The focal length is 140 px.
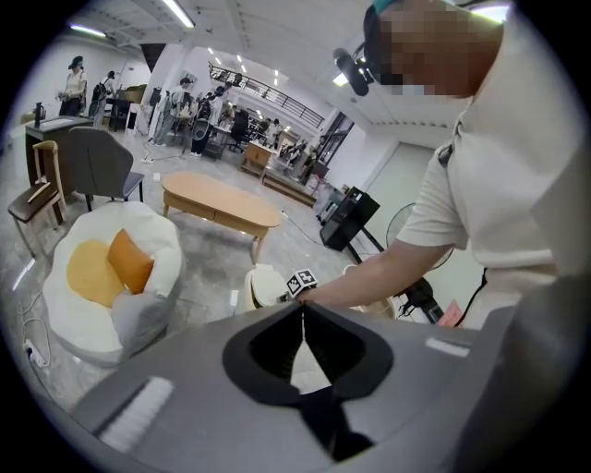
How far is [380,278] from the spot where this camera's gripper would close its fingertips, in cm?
27.1

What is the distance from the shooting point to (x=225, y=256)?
113.1 cm

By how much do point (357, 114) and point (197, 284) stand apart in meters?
4.65

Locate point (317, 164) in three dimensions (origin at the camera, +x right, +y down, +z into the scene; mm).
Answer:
(581, -2073, 3851)

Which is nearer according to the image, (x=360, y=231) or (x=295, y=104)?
(x=360, y=231)

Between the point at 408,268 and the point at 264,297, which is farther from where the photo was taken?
the point at 264,297

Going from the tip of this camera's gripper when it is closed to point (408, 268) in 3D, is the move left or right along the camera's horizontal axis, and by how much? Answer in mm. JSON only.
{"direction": "right", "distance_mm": 236}

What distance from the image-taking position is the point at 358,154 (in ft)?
11.38

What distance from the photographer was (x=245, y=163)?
3188 millimetres

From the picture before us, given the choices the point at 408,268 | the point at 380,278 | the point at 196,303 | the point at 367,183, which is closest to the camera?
the point at 408,268

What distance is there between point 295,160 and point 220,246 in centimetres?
384.3

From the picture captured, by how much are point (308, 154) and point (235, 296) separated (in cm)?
408.4

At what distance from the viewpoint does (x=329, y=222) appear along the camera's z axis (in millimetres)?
2417

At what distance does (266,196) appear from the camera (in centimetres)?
268.7

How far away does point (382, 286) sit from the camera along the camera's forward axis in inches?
11.53

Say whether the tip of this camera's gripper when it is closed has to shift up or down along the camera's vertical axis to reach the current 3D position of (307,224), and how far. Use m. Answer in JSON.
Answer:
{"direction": "up", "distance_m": 0.260}

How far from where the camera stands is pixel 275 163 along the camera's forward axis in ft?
14.34

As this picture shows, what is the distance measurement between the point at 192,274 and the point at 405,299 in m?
2.37

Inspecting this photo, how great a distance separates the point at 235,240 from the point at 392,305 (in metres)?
1.63

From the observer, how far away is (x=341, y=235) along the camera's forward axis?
222.5 centimetres

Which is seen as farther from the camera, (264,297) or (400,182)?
(400,182)

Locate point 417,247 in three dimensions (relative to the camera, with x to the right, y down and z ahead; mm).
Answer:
(252, 26, 238)

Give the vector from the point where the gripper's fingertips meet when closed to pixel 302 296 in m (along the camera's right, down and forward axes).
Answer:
(0.008, 0.150, 0.328)

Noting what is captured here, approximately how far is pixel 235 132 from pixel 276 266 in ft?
12.28

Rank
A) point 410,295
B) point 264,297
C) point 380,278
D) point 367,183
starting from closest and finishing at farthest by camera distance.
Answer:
point 380,278 < point 264,297 < point 410,295 < point 367,183

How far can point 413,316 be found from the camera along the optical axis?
52.93 inches

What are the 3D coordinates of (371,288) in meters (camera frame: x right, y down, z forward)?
(0.183, 0.133, 0.307)
